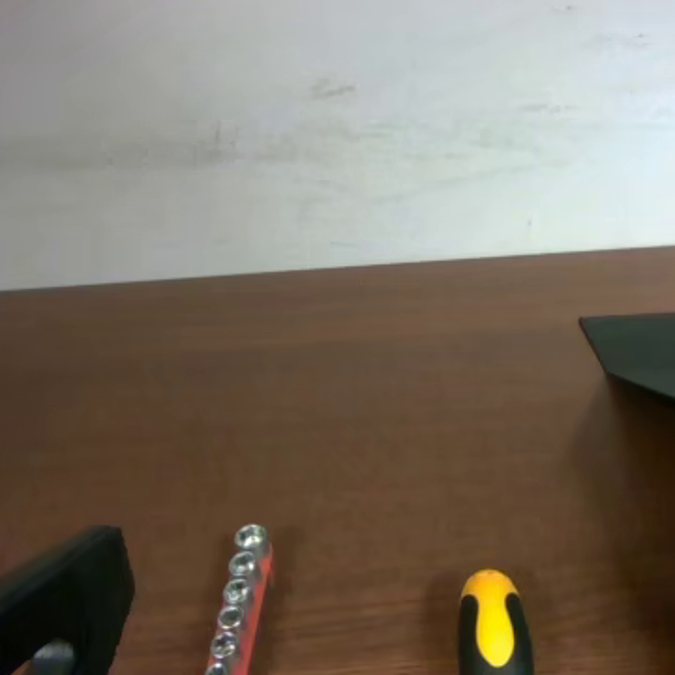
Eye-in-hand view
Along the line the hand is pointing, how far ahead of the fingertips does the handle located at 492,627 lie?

9.1 centimetres ahead.

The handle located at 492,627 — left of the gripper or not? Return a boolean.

False

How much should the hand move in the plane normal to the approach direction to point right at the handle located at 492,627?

Go 2.8 centimetres right and 13.1 centimetres down.

